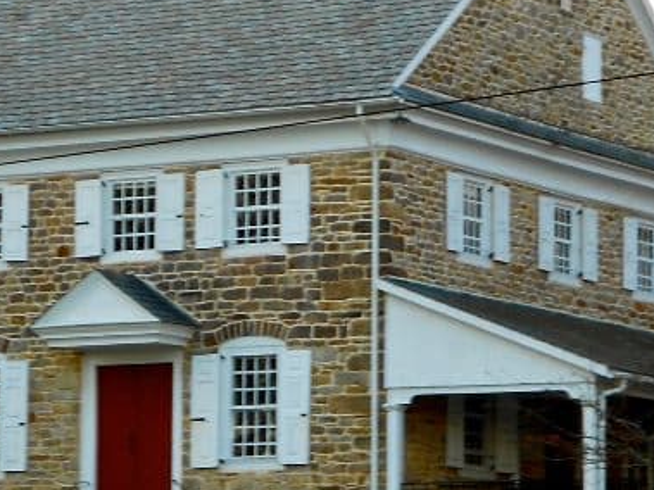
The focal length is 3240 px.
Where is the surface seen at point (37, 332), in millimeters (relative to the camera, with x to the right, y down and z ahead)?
(-3744, 1127, 41742)

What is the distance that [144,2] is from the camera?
4451 centimetres

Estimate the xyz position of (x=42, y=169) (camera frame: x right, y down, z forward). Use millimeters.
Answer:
(-3719, -981, 42200)

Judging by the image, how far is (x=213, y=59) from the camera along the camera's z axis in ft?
138

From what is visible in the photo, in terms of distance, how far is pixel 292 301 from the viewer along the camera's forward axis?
39.9 m

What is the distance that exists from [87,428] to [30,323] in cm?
167

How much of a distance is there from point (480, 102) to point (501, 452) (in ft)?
14.8

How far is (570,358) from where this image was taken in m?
37.8

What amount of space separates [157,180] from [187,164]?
0.51 meters

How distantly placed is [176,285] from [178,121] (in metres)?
2.08

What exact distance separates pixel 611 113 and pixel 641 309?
9.15 ft

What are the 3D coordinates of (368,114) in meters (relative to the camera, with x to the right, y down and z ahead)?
(0.50, -1.58, 39.25)

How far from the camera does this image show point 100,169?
4167 centimetres

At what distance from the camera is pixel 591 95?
1749 inches

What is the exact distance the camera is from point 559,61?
143 ft

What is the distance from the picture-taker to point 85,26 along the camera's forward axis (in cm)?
4452

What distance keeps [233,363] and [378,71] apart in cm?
407

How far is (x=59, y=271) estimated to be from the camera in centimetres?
4194
